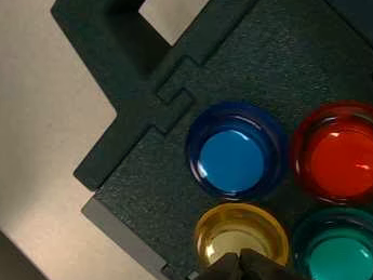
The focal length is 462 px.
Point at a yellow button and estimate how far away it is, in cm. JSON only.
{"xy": [240, 234], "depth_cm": 15.2}
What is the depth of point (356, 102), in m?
0.134
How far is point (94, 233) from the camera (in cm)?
28.4
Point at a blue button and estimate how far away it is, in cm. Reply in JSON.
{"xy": [234, 159], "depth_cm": 14.2}
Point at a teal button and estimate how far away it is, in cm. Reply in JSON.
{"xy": [343, 253], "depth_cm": 14.5}
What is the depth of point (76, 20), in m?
0.145
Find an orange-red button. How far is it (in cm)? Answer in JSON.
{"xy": [345, 157], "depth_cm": 13.3}
